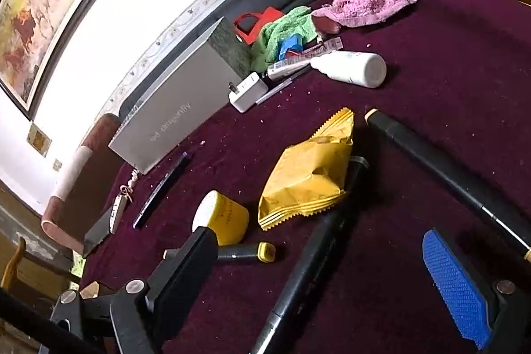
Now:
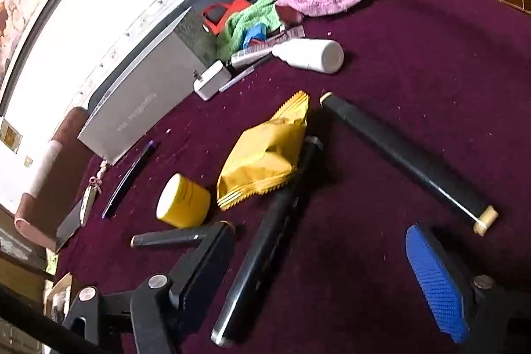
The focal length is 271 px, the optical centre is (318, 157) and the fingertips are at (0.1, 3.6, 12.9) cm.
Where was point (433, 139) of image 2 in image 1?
[483, 160]
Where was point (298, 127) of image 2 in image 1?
[344, 146]
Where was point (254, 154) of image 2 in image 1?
[300, 175]
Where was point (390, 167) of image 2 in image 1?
[441, 190]
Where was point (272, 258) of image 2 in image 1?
[316, 281]
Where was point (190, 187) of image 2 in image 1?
[228, 204]
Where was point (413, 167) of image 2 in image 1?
[465, 191]
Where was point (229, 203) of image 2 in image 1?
[270, 223]
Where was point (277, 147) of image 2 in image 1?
[324, 169]
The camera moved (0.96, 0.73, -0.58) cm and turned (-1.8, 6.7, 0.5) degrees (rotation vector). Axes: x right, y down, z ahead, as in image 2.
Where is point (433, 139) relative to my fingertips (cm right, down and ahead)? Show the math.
In image 1: (483, 160)
Lens distortion: too large to triangulate
Estimated depth ≈ 15.1 cm
Right of the camera ≈ 6.9 cm
Down from the camera ≈ -1.1 cm
From the fingertips = (right, down, depth) - fingertips = (6.9, -1.1, 15.1) - (0.1, 3.6, 12.9) = (6.8, -4.7, 2.2) cm
Between the fingers? no
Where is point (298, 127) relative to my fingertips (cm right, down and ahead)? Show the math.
In image 1: (344, 146)
Lens distortion: small
With the camera's turn undone = (344, 146) rotated by (1.8, -6.7, -0.5) degrees = (312, 137)
Shift in x = 312 - 298 = 14 px
Pixels from centre = 312 - 318 = -6 px
Depth = (focal length × move right - pixels from centre × move ahead) / shift = (271 × 0.96 - (-6) × (-0.58)) / 14 = (260.16 - 3.48) / 14 = 256.68 / 14 = 18.3 cm
Right of the camera = (x - centre x) × depth / focal length = (298 - 318) × 18.3 / 271 = -1.4 cm
Down from the camera = (y - centre y) × depth / focal length = (127 - 157) × 18.3 / 271 = -2.0 cm
From the fingertips = (right, down, depth) - fingertips = (-1.4, -2.0, 18.3) - (0.1, 3.6, 12.9) = (-1.5, -5.6, 5.4) cm
Between the fingers? no
